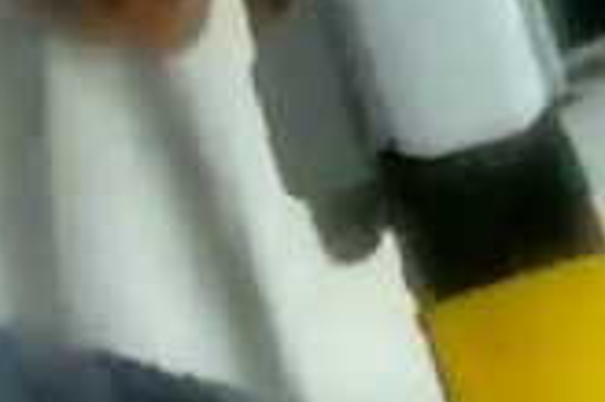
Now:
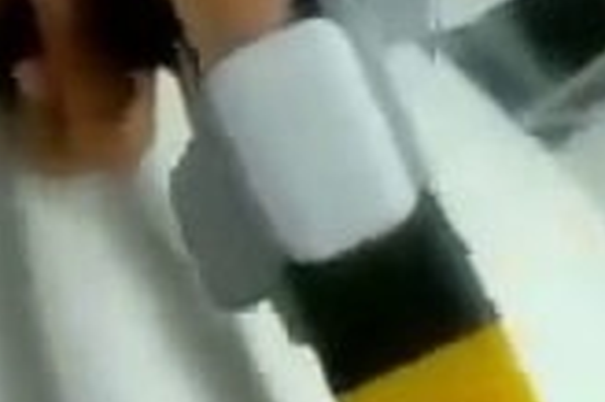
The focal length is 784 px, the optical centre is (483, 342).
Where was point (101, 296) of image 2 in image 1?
[118, 186]
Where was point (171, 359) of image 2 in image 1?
[179, 264]
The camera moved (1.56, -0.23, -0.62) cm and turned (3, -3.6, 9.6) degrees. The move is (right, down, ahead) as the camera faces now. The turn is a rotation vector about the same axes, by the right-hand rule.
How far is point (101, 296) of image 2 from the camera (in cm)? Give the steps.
In image 1: (118, 186)
Lens distortion: too large to triangulate
Depth ≈ 16.6 cm
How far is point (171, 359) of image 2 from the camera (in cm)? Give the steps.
In image 1: (179, 264)
Lens distortion: too large to triangulate
Depth ≈ 17.6 cm
